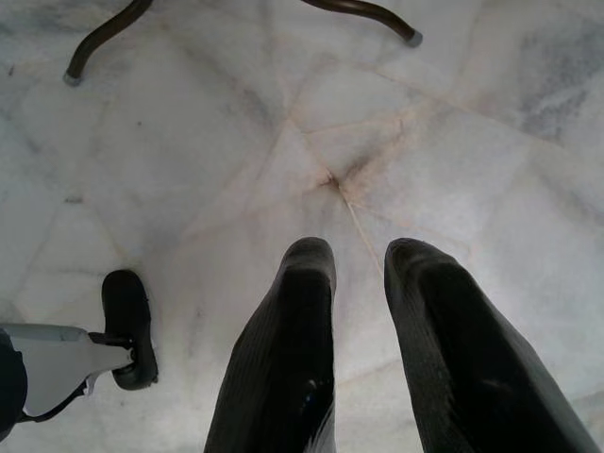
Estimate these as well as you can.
pixel (556,260) range from camera ... 653 mm
measured depth of pixel (262,123) ... 682 mm
depth at pixel (589,207) ... 661 mm
measured depth of pixel (6,290) ... 658 mm
